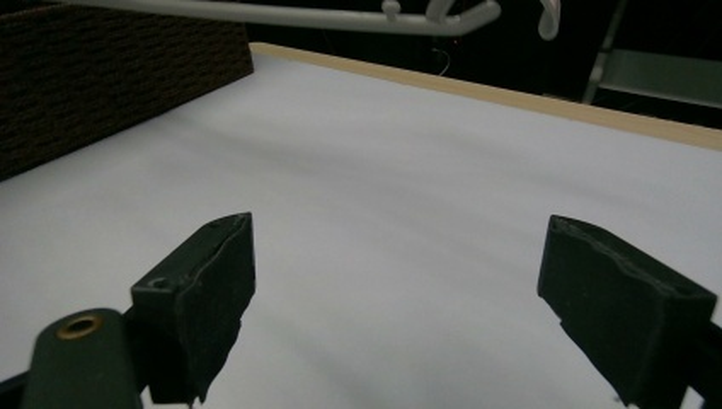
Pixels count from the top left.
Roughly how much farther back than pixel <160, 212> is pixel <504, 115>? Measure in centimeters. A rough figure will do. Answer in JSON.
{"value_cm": 9}
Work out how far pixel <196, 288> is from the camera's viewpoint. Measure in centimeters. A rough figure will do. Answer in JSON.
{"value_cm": 7}
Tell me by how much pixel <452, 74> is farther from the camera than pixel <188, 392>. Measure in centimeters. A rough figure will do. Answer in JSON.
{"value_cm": 165}
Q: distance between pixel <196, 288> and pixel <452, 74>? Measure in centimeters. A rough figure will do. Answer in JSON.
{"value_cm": 182}
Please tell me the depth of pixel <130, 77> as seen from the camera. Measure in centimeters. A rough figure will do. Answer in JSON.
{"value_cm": 39}
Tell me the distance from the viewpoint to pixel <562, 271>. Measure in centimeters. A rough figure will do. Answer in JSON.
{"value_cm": 9}
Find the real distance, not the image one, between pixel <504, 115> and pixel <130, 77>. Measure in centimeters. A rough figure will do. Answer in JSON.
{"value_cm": 40}
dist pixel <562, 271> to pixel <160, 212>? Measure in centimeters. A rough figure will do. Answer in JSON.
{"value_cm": 30}
